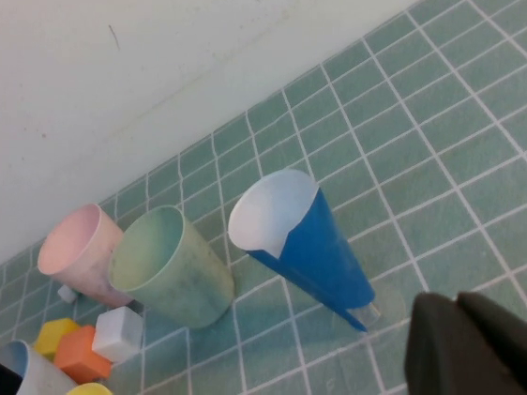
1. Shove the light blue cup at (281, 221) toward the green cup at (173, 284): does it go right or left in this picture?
Left.
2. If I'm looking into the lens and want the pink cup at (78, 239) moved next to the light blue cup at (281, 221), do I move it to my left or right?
Left.
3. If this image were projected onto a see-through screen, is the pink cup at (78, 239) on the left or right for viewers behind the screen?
Right.
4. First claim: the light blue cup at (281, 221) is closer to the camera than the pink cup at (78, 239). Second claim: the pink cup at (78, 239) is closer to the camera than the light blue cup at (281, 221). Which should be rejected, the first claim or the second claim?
The second claim.
